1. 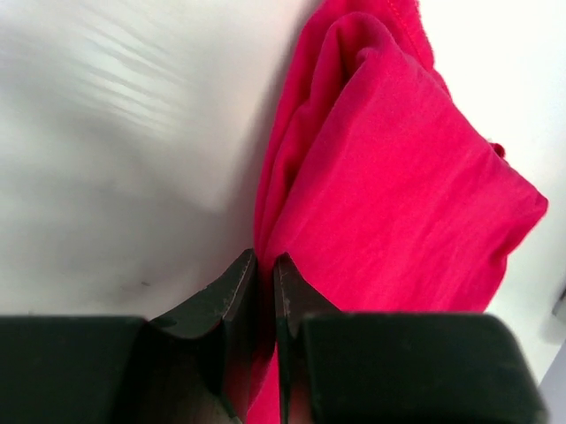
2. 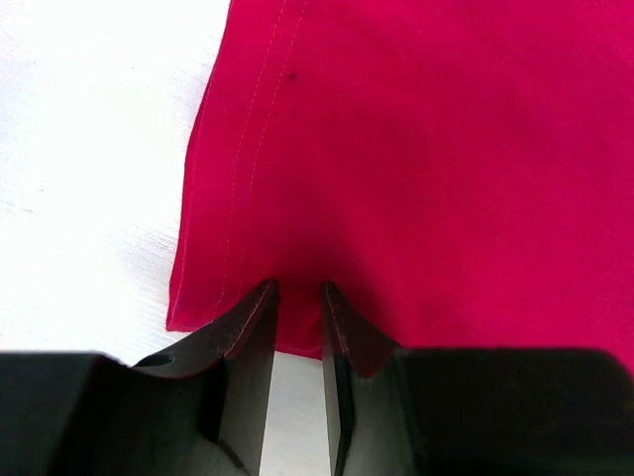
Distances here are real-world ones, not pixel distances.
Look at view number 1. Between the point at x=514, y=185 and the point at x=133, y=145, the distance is 0.278 m.
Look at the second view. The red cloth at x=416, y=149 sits 0.137 m from the camera.
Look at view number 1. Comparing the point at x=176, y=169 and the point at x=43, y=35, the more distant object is the point at x=176, y=169.
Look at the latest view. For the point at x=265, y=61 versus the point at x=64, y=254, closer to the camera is the point at x=265, y=61.
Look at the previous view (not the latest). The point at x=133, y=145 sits 0.122 m from the camera.
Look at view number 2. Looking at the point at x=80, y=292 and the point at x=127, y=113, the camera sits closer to the point at x=127, y=113.
